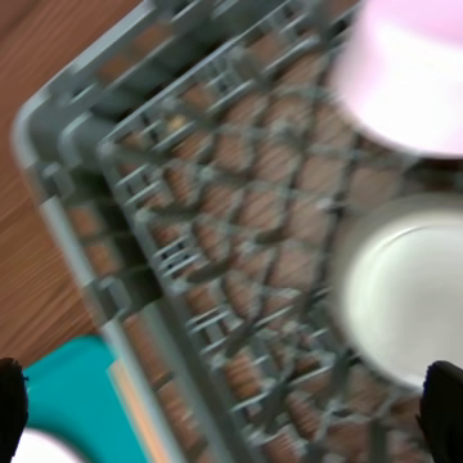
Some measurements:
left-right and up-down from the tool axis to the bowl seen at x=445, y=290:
right by 11 centimetres, down by 5 centimetres
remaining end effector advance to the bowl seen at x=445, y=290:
11 centimetres
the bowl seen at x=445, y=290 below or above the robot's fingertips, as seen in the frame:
above
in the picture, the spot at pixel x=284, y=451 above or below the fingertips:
below
